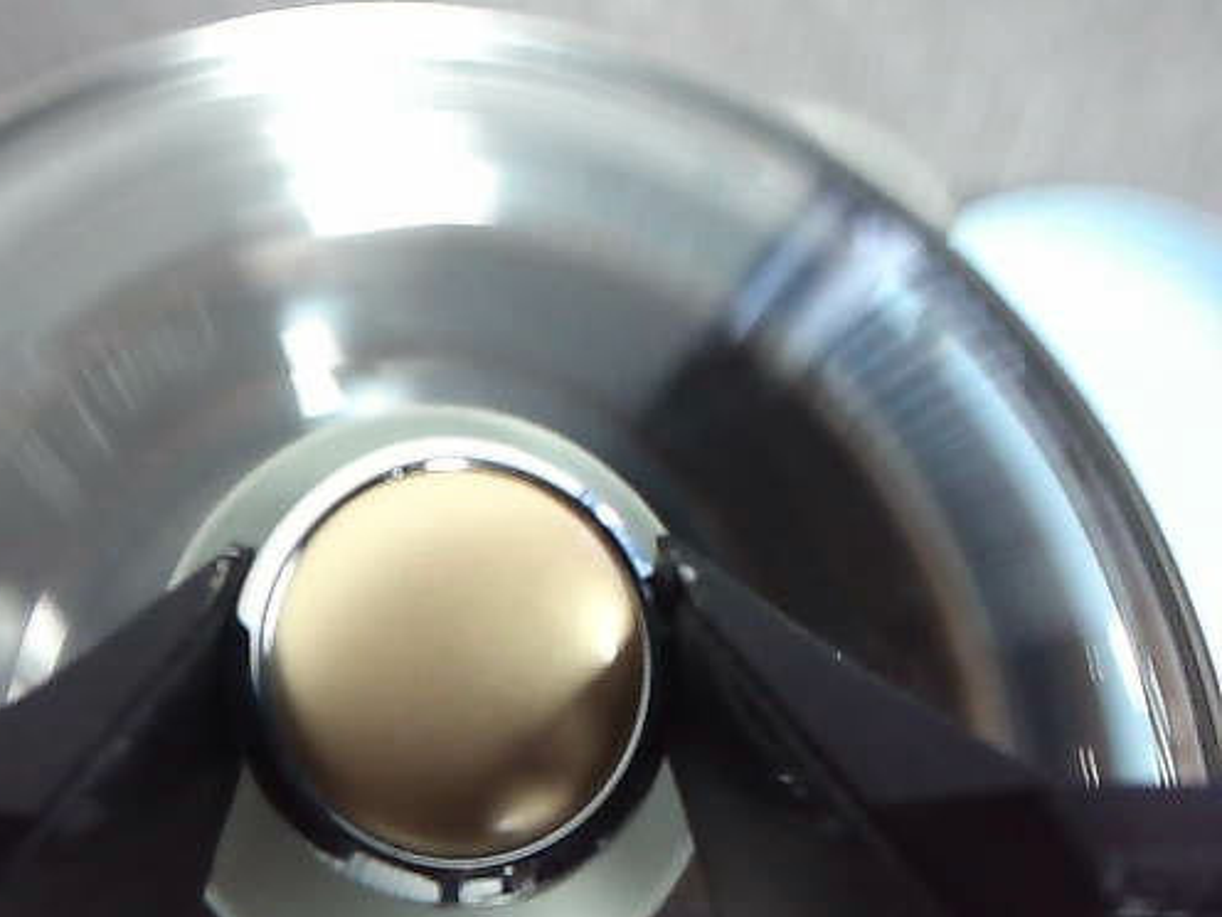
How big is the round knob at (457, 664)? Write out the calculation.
True size ≈ 3.6 cm
Edge pixels: (457, 469), (457, 859)
Size in the image = 859 - 469 = 390 px
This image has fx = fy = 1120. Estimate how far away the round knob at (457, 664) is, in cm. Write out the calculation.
Distance from the camera = focal length × true size / size in the image = 1120 × 3.6 / 390 = 10.3 cm
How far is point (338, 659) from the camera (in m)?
0.11
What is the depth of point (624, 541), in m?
0.11
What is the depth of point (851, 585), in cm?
18.7
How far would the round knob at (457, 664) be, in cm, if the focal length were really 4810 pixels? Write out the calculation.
Distance from the camera = focal length × true size / size in the image = 4810 × 3.6 / 390 = 44.4 cm
